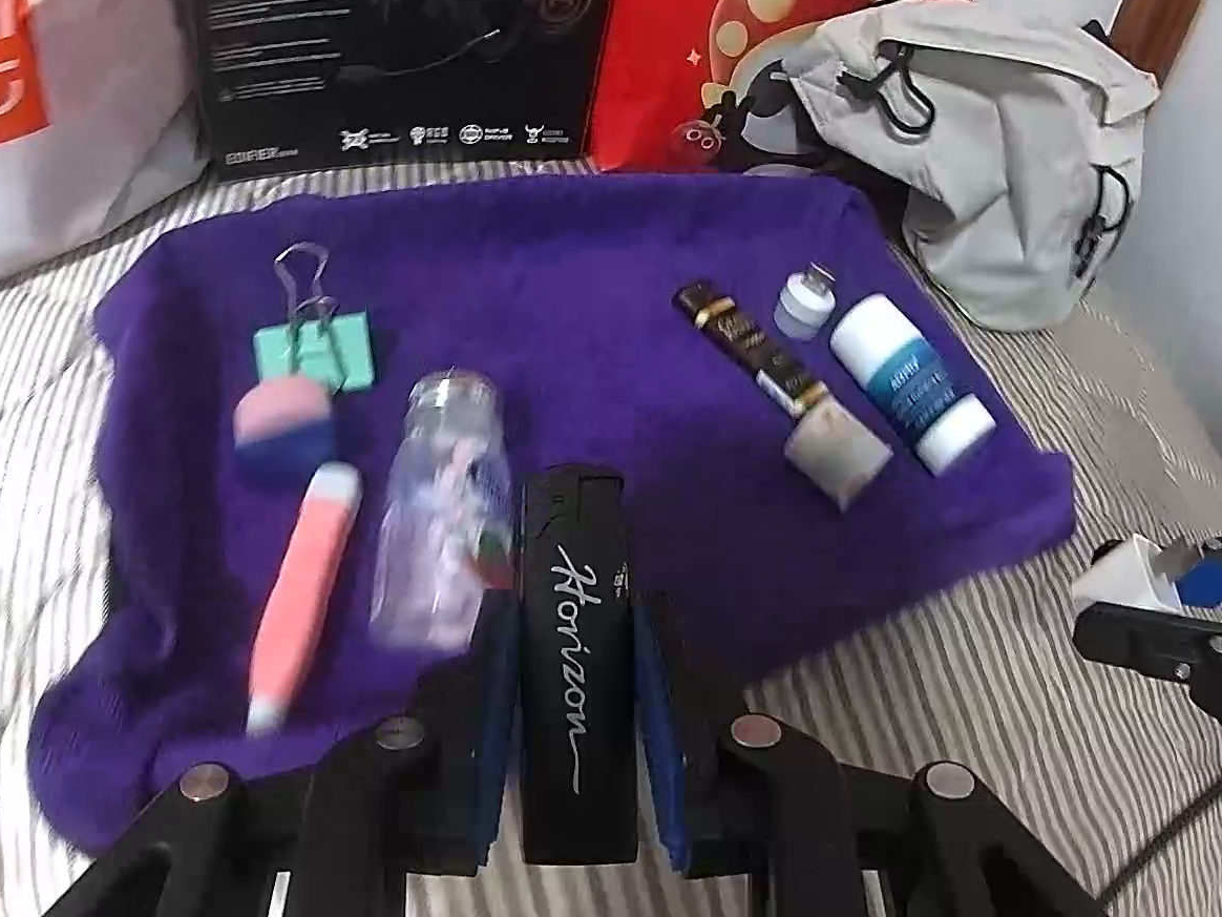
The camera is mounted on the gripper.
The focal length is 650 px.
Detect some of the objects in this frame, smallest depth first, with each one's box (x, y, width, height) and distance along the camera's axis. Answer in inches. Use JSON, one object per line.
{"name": "pink utility knife", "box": [248, 462, 113, 272], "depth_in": 6.3}
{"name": "clear glass bottle", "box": [371, 371, 141, 280], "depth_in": 6.4}
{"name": "pink and blue eraser", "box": [233, 374, 103, 113], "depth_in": 7.5}
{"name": "teal binder clip", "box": [253, 242, 123, 153], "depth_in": 8.5}
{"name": "white and blue bottle", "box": [830, 294, 166, 181], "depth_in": 9.2}
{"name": "purple towel", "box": [28, 175, 1046, 676], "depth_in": 10.6}

